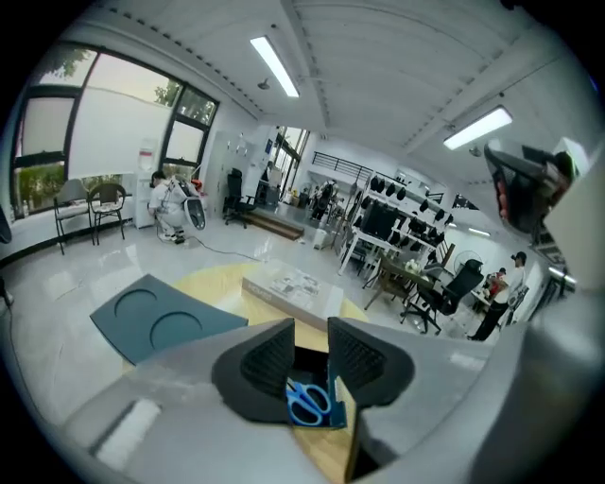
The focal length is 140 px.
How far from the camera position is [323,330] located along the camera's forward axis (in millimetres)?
319

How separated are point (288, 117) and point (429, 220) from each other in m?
3.948

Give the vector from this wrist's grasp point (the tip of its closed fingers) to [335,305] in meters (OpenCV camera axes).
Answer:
(0.074, 0.113, 0.263)

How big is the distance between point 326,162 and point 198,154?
401.1 centimetres

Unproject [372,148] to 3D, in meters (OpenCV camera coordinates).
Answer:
(1.497, -2.152, 2.657)

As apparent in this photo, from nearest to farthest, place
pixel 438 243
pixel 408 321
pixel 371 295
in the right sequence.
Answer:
1. pixel 408 321
2. pixel 371 295
3. pixel 438 243

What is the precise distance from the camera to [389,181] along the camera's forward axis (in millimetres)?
2329

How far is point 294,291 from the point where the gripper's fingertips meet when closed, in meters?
0.281

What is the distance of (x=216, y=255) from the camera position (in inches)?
66.33

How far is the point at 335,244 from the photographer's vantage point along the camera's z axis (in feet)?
11.865

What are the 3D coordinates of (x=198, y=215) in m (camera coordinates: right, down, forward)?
(-1.393, -0.396, 1.585)

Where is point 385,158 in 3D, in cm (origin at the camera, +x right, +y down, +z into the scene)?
(283.3, -310.7, 424.9)

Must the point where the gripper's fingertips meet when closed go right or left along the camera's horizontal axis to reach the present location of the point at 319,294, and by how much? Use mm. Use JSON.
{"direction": "right", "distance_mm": 31}

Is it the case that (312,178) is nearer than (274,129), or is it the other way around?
(274,129)

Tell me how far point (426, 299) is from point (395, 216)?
4.046ft

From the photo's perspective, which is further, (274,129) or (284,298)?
(274,129)

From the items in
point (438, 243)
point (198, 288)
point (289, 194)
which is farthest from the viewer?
point (289, 194)

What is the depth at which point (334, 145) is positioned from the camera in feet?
14.648

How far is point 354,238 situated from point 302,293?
1856 mm

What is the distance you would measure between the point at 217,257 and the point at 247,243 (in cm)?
63.3

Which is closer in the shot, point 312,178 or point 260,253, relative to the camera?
point 260,253

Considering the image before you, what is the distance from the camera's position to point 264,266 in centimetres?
45.1

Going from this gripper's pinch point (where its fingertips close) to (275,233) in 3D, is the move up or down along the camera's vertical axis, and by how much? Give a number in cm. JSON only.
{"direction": "up", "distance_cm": 30.3}

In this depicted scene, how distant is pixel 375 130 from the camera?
2354 millimetres

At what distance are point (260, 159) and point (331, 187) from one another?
7.628 feet

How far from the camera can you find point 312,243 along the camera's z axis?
3.237m

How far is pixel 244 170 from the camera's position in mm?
2972
